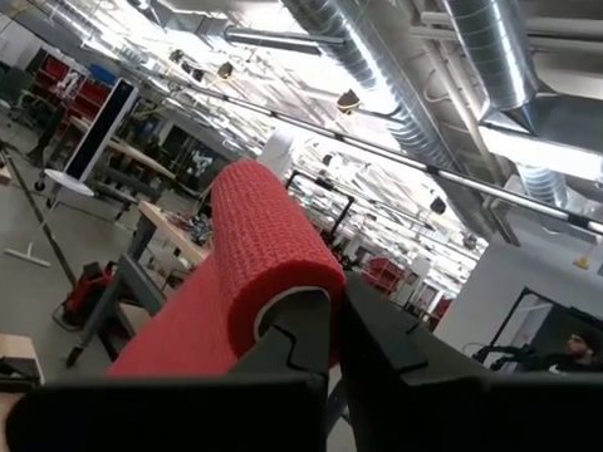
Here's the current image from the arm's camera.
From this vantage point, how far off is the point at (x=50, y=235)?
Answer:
The range from the camera to the point at (x=50, y=235) is 150.8 in.
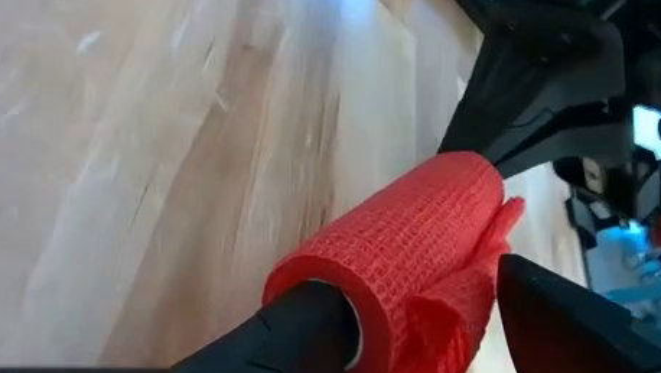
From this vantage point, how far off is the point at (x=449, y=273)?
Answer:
The range from the camera to the point at (x=449, y=273) is 4.1 in.
